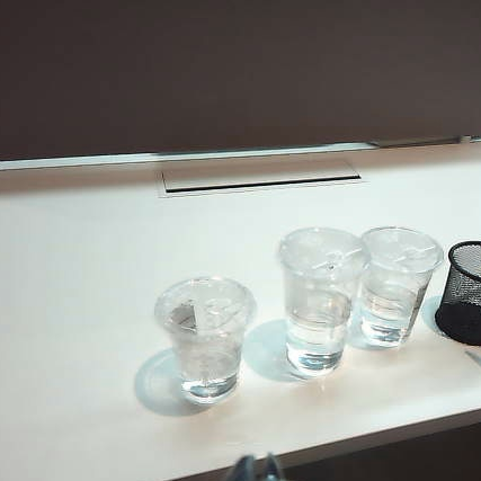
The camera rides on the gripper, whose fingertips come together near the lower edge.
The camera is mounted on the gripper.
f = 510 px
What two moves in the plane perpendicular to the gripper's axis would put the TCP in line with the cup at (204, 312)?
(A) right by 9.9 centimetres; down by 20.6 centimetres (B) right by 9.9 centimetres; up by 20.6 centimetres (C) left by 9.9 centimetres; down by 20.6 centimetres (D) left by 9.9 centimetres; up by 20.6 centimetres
C
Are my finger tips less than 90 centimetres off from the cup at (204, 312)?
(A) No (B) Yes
B
